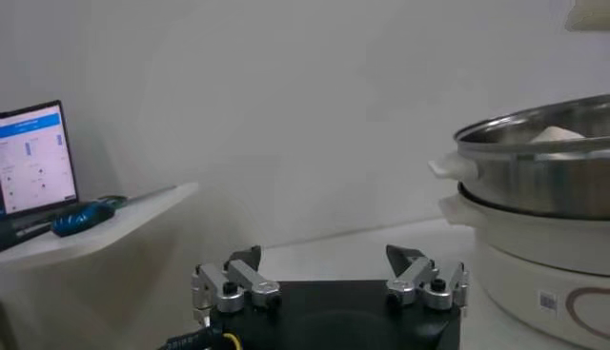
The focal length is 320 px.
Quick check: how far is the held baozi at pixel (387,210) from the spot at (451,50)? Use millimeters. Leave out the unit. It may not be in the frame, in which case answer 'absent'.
absent
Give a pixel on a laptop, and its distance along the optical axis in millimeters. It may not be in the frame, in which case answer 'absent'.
(33,156), 717 mm
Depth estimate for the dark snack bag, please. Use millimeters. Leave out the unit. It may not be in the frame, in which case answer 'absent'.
absent
